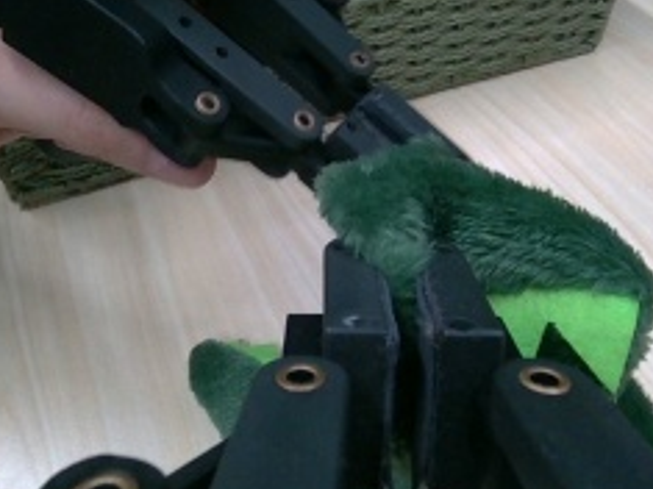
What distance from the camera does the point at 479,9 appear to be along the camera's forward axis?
34.4 cm

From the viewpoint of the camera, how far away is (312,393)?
0.068m

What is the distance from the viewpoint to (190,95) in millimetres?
133

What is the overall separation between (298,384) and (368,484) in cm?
1.8

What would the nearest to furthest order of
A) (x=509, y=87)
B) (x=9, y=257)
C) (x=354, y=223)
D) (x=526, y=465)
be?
(x=526, y=465) → (x=354, y=223) → (x=9, y=257) → (x=509, y=87)

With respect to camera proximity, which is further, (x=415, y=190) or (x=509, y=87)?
(x=509, y=87)

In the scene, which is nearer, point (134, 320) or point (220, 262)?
point (134, 320)

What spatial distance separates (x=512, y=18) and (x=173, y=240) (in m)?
0.238

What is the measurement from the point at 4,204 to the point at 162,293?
11.1 centimetres

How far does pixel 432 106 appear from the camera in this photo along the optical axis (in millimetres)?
368

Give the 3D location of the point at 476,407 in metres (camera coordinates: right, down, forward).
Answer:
(0.019, 0.020, 0.076)

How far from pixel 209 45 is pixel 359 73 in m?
0.040

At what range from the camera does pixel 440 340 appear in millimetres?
75

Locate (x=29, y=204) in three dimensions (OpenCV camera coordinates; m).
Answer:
(-0.156, -0.021, 0.315)

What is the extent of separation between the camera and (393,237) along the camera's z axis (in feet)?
0.337

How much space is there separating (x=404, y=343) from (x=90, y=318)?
22.0 cm

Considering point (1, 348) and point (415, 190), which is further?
point (1, 348)

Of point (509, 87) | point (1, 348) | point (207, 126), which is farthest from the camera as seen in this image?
point (509, 87)

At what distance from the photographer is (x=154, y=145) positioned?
0.145 m

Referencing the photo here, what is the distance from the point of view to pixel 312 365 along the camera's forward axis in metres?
0.073

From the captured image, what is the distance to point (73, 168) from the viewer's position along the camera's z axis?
30.8cm

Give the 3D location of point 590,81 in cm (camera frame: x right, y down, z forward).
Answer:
(17.0, -10.5, 38.7)

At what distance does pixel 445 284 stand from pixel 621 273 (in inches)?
1.27
